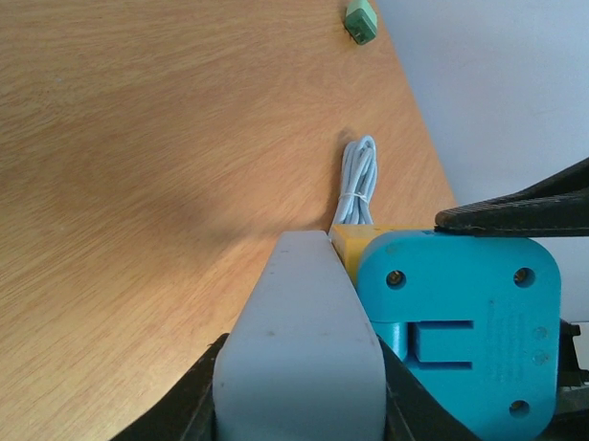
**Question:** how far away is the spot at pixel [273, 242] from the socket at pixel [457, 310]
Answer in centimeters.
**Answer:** Roughly 20.2 centimeters.

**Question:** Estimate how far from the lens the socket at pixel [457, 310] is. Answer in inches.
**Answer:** The camera is 4.2 inches from the socket at pixel [457, 310].

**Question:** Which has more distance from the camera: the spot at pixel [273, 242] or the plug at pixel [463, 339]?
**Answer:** That's the spot at pixel [273, 242].

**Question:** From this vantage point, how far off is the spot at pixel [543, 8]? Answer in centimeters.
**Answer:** Depth: 52.5 centimeters.

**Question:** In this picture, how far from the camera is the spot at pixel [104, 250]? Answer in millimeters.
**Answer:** Close to 201 millimeters.

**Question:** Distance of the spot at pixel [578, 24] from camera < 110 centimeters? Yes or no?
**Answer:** Yes.

